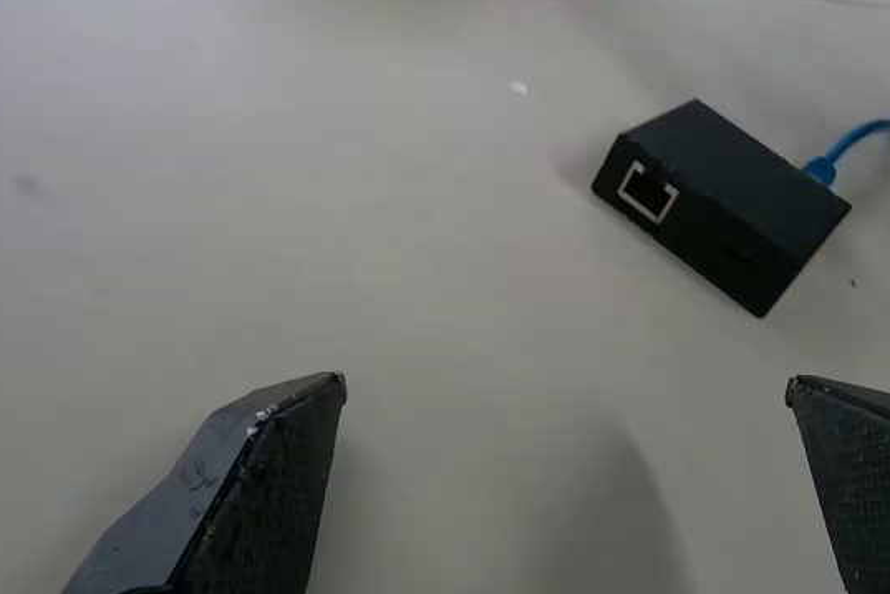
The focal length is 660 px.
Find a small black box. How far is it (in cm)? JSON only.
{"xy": [690, 176], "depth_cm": 16.1}
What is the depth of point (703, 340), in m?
0.156
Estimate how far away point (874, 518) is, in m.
0.077
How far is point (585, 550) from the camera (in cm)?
10.9
